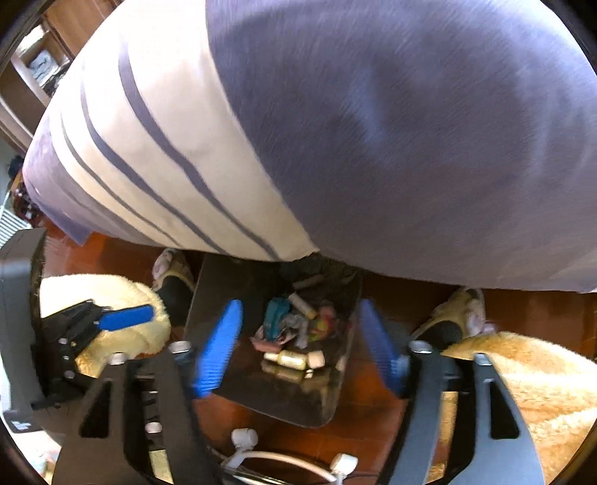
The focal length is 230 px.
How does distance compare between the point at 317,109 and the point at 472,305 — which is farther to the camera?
the point at 472,305

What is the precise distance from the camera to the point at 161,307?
1.168ft

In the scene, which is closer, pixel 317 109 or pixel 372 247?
pixel 317 109

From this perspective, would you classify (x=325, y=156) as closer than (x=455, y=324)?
Yes

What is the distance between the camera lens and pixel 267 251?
0.216 metres

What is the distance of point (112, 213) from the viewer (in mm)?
186

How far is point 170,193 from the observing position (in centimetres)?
13.4

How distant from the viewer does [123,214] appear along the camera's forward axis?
0.598 feet

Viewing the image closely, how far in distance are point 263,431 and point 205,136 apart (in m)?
0.534

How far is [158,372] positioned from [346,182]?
10.4 centimetres

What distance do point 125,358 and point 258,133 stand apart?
0.104 m

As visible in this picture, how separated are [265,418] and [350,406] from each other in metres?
0.181

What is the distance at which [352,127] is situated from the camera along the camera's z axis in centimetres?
6.5

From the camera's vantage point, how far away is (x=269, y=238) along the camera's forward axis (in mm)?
181

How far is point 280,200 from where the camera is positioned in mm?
122

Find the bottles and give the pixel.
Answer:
(292, 358)

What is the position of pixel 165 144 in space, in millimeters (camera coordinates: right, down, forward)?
(-64, -49, 90)

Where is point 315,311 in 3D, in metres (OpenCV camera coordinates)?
(0.034, 0.128, 0.431)
